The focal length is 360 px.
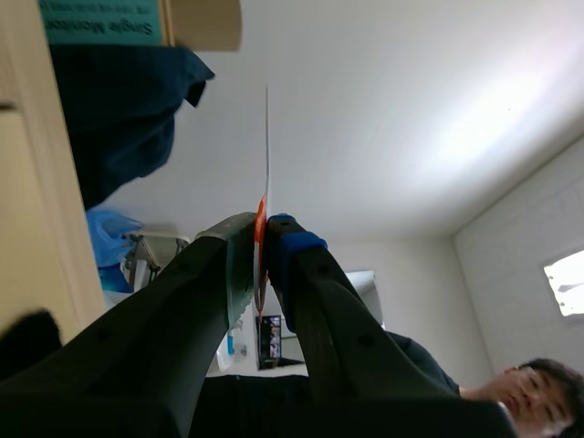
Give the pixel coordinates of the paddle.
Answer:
(266,146)

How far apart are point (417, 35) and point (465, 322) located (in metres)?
2.050

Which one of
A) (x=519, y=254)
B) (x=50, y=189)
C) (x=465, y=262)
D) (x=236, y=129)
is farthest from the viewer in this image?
(x=465, y=262)

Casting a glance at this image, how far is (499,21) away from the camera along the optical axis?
1044 millimetres

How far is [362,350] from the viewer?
0.211 feet

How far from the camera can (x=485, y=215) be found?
2.255 m

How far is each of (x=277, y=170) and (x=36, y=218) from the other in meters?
1.507

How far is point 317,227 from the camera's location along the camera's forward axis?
2.286 m

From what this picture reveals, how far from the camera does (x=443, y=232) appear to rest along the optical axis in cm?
253.9

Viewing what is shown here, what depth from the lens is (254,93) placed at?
3.991 ft

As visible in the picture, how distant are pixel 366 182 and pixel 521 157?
29.70 inches

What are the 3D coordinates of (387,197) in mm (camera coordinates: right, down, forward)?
(501, -107, 1997)

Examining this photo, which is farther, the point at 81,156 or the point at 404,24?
the point at 404,24

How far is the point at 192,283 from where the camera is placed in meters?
0.082

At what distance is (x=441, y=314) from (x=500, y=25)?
1.924 m

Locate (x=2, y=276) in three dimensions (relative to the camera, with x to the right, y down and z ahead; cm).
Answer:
(-12.0, 2.4, 14.2)

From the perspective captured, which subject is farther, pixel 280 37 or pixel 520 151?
pixel 520 151

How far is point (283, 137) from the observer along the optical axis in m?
1.445
